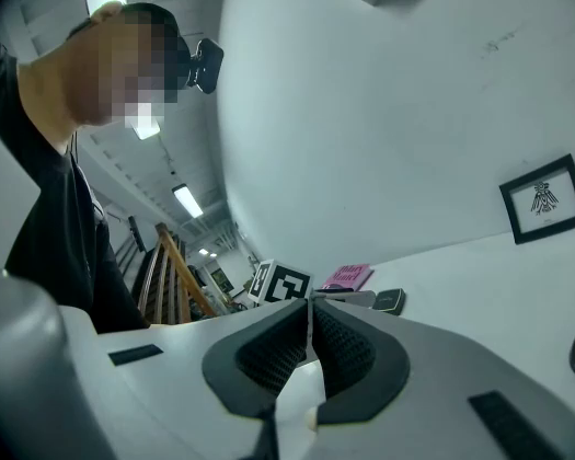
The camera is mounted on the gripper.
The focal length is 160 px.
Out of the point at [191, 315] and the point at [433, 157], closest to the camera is the point at [433, 157].
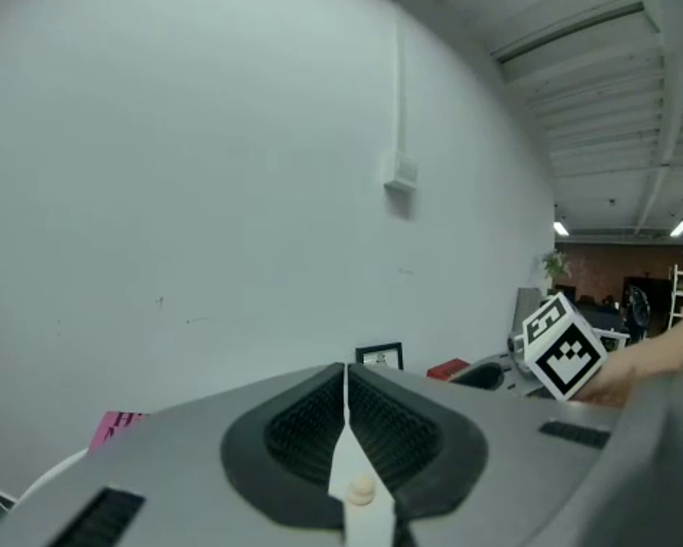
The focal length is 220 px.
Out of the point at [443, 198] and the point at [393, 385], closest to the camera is the point at [393, 385].
